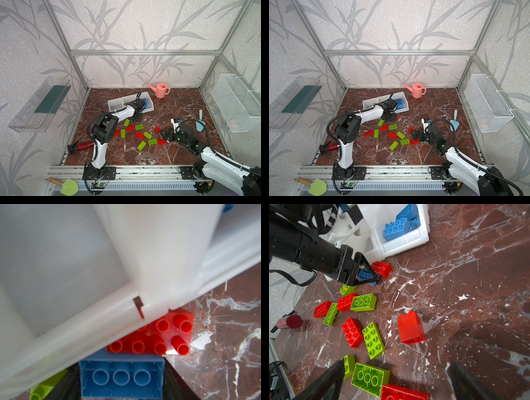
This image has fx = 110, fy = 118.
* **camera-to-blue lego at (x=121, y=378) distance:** 8.2 centimeters
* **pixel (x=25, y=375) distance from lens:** 5.9 centimeters
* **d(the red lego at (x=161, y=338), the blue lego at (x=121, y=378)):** 4.1 centimeters
